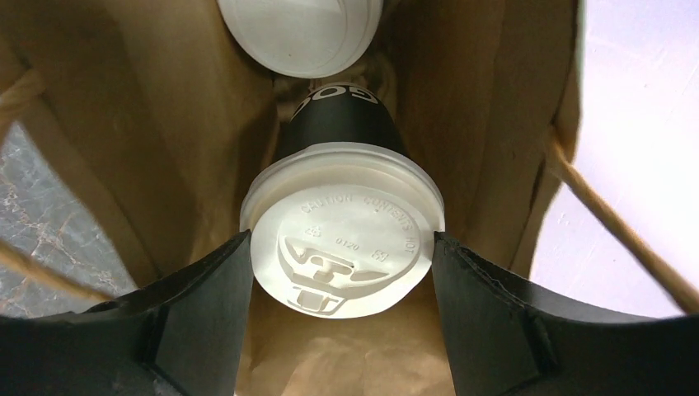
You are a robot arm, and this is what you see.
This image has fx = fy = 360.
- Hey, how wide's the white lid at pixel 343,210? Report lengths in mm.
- 73 mm
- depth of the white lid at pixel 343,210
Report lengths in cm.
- 13 cm
